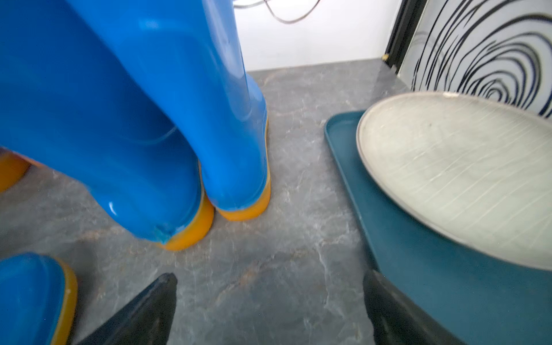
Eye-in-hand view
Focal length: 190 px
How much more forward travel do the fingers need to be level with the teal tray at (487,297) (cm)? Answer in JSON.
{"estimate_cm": 2.2}
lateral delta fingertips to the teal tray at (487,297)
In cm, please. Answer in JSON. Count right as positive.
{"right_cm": 15.1}
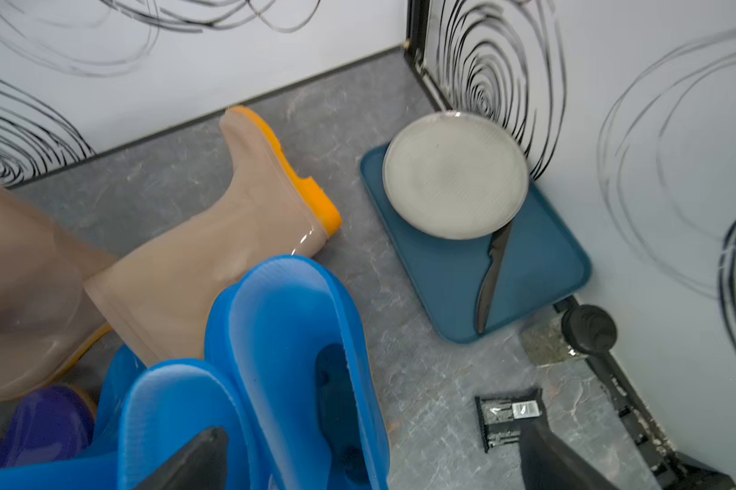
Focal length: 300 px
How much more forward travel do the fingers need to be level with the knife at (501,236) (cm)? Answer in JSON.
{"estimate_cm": 33.1}
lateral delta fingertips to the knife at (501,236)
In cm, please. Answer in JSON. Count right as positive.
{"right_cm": 17.4}
